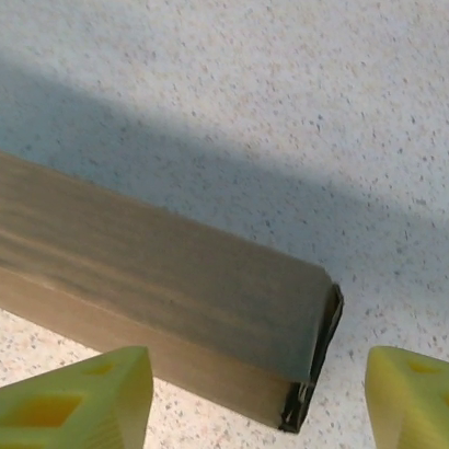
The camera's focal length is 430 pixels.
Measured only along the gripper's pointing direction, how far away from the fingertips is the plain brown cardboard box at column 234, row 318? 3.9 centimetres
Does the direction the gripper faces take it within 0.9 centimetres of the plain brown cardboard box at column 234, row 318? no
